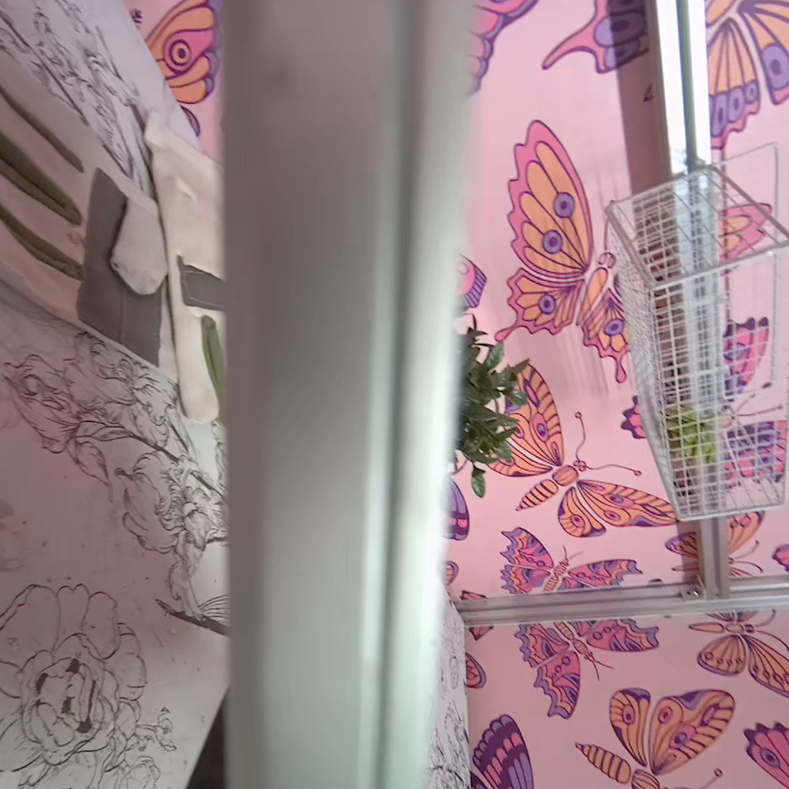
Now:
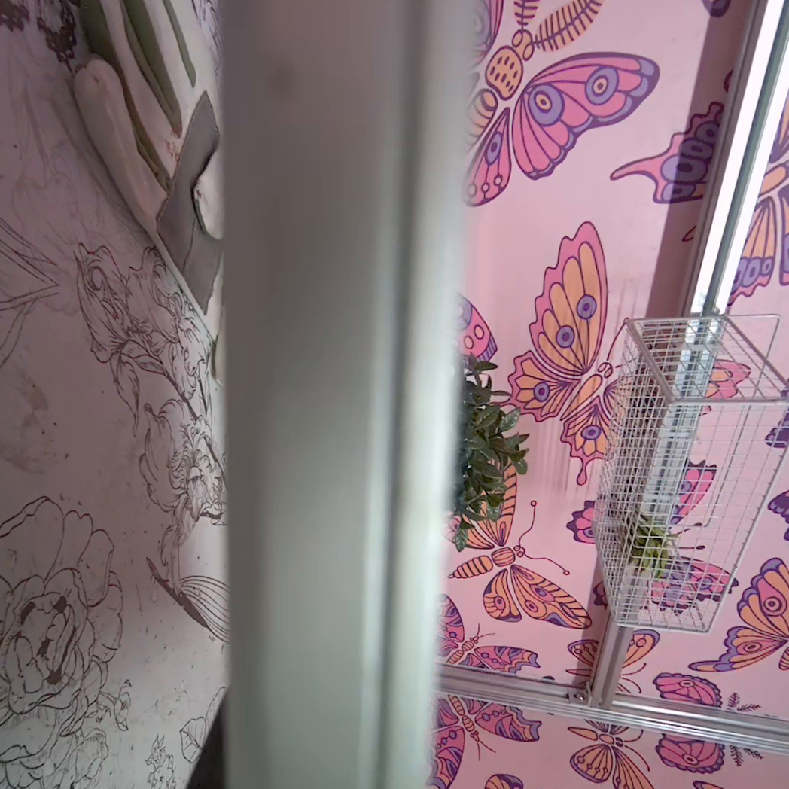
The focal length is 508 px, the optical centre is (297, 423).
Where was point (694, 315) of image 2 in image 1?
[678, 176]
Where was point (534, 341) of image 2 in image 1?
[521, 257]
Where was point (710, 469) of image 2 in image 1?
[762, 324]
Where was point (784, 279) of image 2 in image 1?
[777, 98]
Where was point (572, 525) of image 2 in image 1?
[627, 425]
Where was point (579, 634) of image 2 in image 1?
[673, 530]
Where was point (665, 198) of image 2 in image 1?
[609, 65]
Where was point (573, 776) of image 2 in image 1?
[703, 675]
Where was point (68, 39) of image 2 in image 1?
out of view
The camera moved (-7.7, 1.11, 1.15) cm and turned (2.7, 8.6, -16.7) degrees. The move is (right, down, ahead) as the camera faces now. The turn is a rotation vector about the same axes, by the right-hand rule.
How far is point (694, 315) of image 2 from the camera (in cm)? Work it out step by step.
Match in image 1: (678, 176)
Lens distortion: small, but non-square pixels can throw off triangulation
Estimated depth: about 48.5 cm
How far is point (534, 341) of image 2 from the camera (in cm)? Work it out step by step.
Match in image 1: (521, 257)
Lens distortion: small, but non-square pixels can throw off triangulation
Estimated depth: about 57.7 cm
